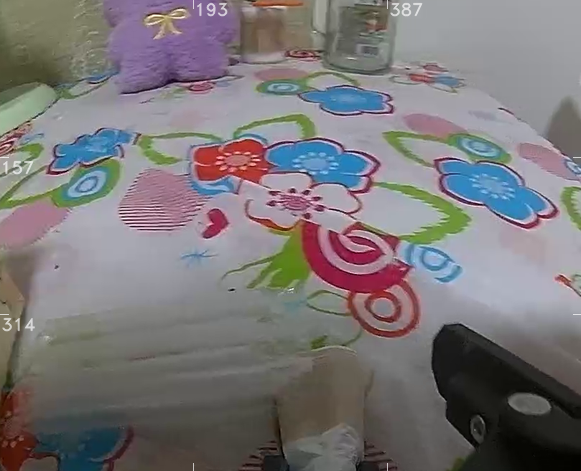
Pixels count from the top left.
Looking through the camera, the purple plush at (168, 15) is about 0.415 meters away.
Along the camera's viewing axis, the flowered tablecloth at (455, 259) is 0.201 meters out.
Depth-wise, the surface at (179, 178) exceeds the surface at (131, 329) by 0.099 meters.
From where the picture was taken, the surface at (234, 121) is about 0.342 meters away.
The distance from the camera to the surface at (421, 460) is 0.120 meters.
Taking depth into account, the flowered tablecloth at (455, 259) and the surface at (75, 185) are 0.237 meters apart.
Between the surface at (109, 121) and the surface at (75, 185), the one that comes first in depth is the surface at (75, 185).
